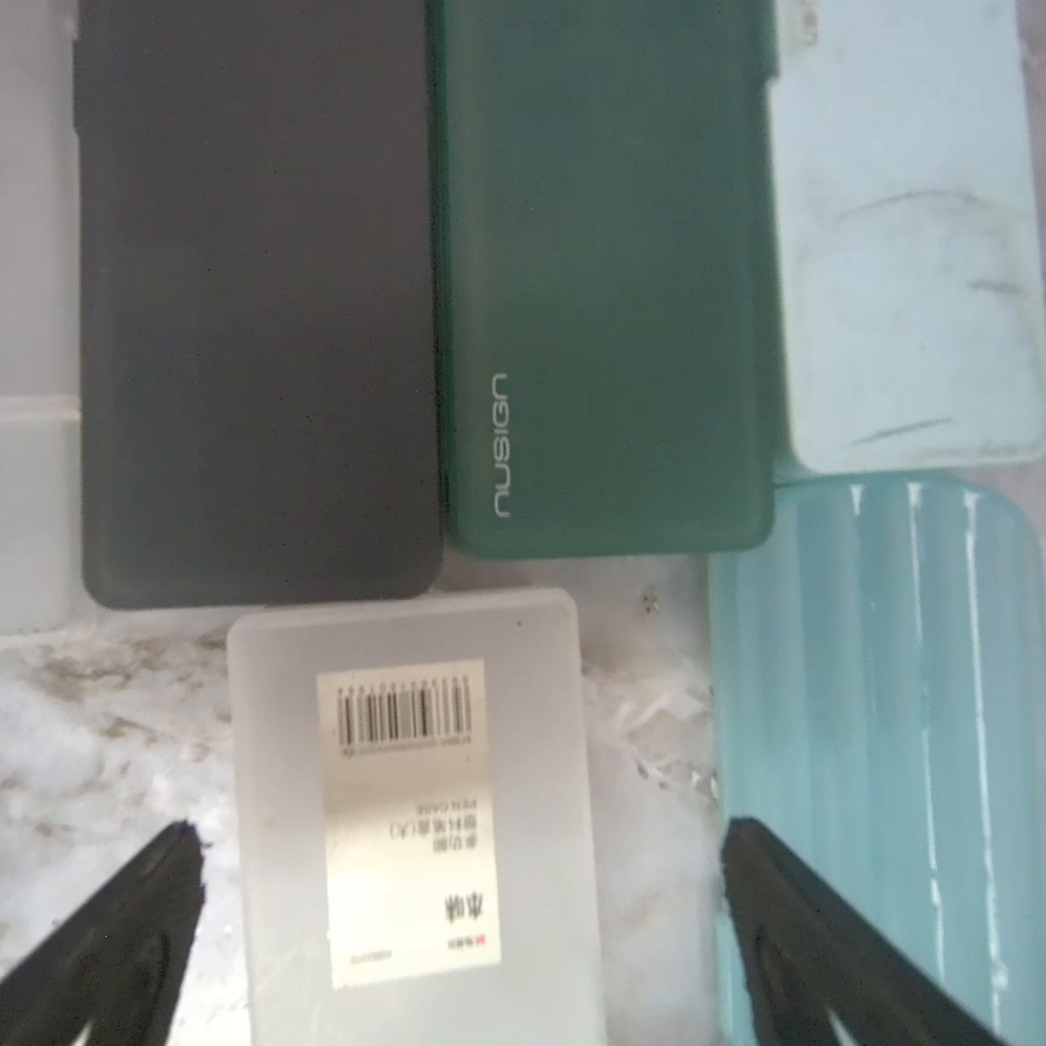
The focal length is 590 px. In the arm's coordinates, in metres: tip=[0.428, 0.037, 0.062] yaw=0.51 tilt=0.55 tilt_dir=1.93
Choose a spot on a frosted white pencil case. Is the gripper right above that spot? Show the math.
Frosted white pencil case: pixel (410, 816)
Spot straight below the gripper: (458, 800)
Offset right in the picture ≈ -0.010 m
Offset up in the picture ≈ -0.003 m
Picture right, in the arm's axes = (cos(yaw), sin(yaw)) = (cos(0.51), sin(0.51)) = (0.873, 0.488)
Picture up, in the arm's axes = (-sin(yaw), cos(yaw)) = (-0.488, 0.873)
Move = offset right × picture right + offset up × picture up = -0.010 × (0.873, 0.488) + (-0.003) × (-0.488, 0.873) = (-0.007, -0.007) m
Target = tip + move = (0.428, 0.037) + (-0.007, -0.007) = (0.421, 0.030) m
Distance to move = √((-0.007)² + (-0.007)²) = 0.010 m
Lined up (within 0.02 m)? 0.010 < 0.02, so yes
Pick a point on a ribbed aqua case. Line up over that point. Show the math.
Ribbed aqua case: pixel (880, 724)
Spot straight below the gripper: (458, 800)
Offset right in the picture ≈ 0.095 m
Offset up in the picture ≈ 0.011 m
Picture right, in the arm's axes = (cos(yaw), sin(yaw)) = (cos(0.51), sin(0.51)) = (0.873, 0.488)
Picture up, in the arm's axes = (-sin(yaw), cos(yaw)) = (-0.488, 0.873)
Move = offset right × picture right + offset up × picture up = 0.095 × (0.873, 0.488) + 0.011 × (-0.488, 0.873) = (0.078, 0.056) m
Target = tip + move = (0.428, 0.037) + (0.078, 0.056) = (0.506, 0.093) m
Distance to move = √(0.078² + 0.056²) = 0.096 m
Lined up already (within 0.02 m)? 0.096 ≥ 0.02, so no
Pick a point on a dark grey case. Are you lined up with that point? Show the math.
Dark grey case: pixel (255, 316)
Spot straight below the gripper: (458, 800)
Offset right in the picture ≈ -0.041 m
Offset up in the picture ≈ 0.088 m
Picture right, in the arm's axes = (cos(yaw), sin(yaw)) = (cos(0.51), sin(0.51)) = (0.873, 0.488)
Picture up, in the arm's axes = (-sin(yaw), cos(yaw)) = (-0.488, 0.873)
Move = offset right × picture right + offset up × picture up = -0.041 × (0.873, 0.488) + 0.088 × (-0.488, 0.873) = (-0.079, 0.057) m
Target = tip + move = (0.428, 0.037) + (-0.079, 0.057) = (0.349, 0.094) m
Distance to move = √((-0.079)² + 0.057²) = 0.097 m
Lined up (within 0.02 m)? 0.097 ≥ 0.02, so no
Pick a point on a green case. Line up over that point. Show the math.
Green case: pixel (600, 271)
Spot straight below the gripper: (458, 800)
Offset right in the picture ≈ 0.027 m
Offset up in the picture ≈ 0.099 m
Picture right, in the arm's axes = (cos(yaw), sin(yaw)) = (cos(0.51), sin(0.51)) = (0.873, 0.488)
Picture up, in the arm's axes = (-sin(yaw), cos(yaw)) = (-0.488, 0.873)
Move = offset right × picture right + offset up × picture up = 0.027 × (0.873, 0.488) + 0.099 × (-0.488, 0.873) = (-0.025, 0.100) m
Target = tip + move = (0.428, 0.037) + (-0.025, 0.100) = (0.403, 0.137) m
Distance to move = √((-0.025)² + 0.100²) = 0.103 m
Lined up already (within 0.02 m)? 0.103 ≥ 0.02, so no
